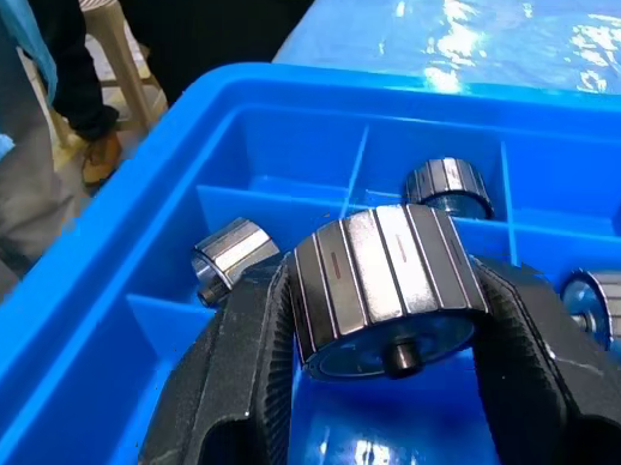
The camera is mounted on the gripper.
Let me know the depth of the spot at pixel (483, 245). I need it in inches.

~5.9 inches

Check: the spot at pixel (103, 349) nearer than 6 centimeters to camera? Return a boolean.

False

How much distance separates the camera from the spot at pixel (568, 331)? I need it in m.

~0.067 meters

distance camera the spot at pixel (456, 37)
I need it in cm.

~34.2 centimeters

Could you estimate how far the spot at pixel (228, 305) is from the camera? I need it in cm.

~7.6 centimeters

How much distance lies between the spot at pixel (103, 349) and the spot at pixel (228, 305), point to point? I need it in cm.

~6.5 centimeters

